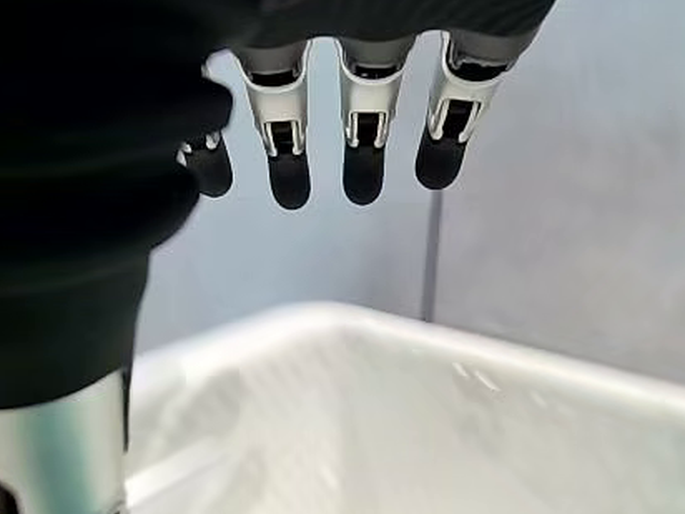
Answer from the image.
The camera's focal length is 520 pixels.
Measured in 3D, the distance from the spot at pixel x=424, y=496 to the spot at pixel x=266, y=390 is 9.7 cm.
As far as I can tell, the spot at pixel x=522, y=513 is 21.9 cm from the camera.
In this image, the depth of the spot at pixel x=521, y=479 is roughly 21.7 cm.
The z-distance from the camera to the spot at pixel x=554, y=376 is 20.0 cm.
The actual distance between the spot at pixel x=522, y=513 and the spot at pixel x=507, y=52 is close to 19.5 cm.
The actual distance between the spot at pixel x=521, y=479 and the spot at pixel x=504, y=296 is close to 22.0 cm.
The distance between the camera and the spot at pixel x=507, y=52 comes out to 9.9 cm.
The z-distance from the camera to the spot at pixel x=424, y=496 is 24.8 cm.
